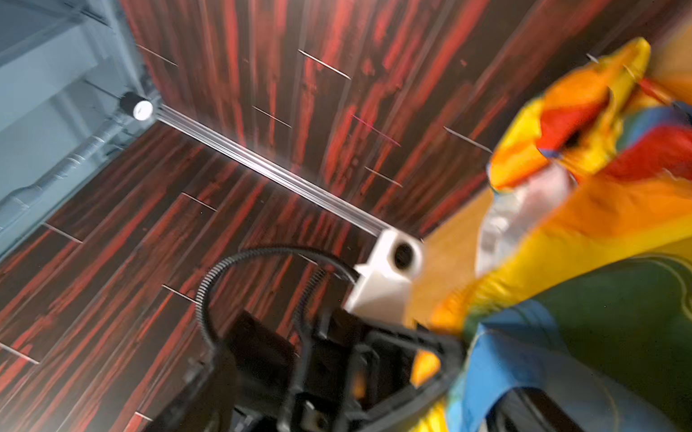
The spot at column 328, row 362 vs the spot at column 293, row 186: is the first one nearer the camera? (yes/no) Yes.
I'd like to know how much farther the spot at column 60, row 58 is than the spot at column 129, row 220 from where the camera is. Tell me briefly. Just about 120.1 cm.
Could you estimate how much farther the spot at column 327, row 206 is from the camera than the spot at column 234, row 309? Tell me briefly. 18.7 cm behind.
